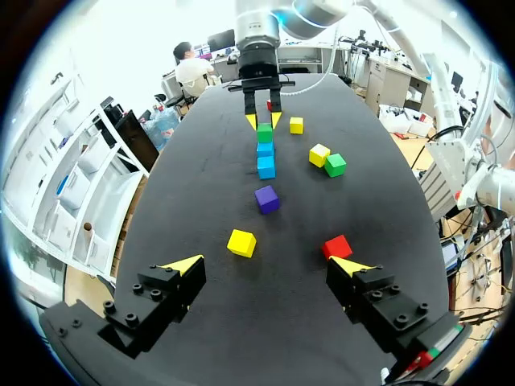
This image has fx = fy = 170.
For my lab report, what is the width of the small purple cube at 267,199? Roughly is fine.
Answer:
31 millimetres
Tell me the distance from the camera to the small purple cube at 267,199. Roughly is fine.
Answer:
265 millimetres
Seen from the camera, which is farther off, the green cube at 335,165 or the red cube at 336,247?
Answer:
the green cube
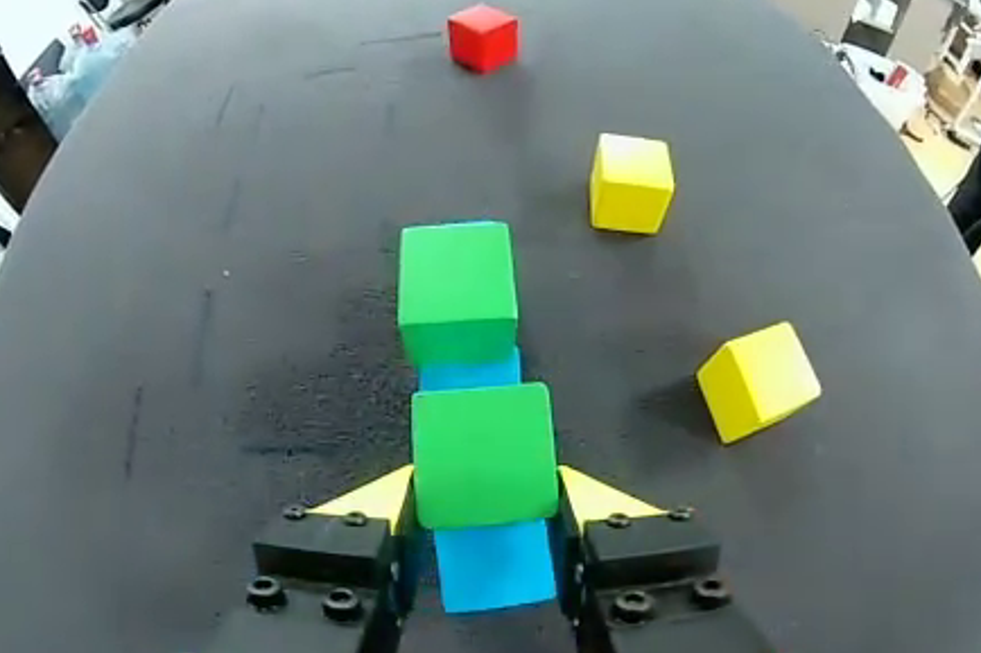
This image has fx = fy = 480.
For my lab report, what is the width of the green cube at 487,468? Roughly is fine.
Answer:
30 millimetres
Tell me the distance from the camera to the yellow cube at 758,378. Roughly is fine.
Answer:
137 millimetres
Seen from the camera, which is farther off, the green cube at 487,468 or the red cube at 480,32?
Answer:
the red cube
